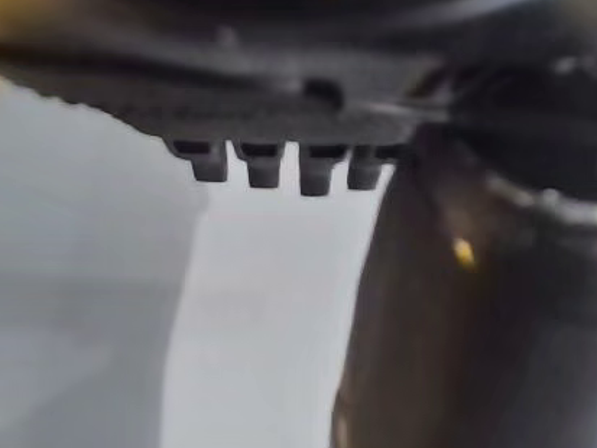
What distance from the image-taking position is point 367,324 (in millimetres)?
62

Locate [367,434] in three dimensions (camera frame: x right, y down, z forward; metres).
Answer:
(0.010, 0.032, 0.065)

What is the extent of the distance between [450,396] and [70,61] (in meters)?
0.057

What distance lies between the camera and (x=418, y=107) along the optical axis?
53mm

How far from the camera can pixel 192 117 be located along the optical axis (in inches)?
2.43

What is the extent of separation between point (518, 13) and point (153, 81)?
0.126ft

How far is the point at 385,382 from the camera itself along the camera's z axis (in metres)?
0.059

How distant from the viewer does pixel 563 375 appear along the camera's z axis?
0.142 ft

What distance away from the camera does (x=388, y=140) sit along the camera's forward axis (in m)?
0.067

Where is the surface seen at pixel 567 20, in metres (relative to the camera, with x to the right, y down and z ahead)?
(0.027, -0.020, 0.044)

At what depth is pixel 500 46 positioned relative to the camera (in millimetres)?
45

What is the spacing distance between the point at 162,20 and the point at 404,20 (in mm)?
23

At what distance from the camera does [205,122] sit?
64mm

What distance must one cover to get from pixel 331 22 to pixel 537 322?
3.5 centimetres

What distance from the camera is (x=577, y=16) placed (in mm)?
44

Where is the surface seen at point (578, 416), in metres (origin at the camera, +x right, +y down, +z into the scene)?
(0.029, 0.020, 0.045)

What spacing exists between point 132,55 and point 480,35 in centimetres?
3.5
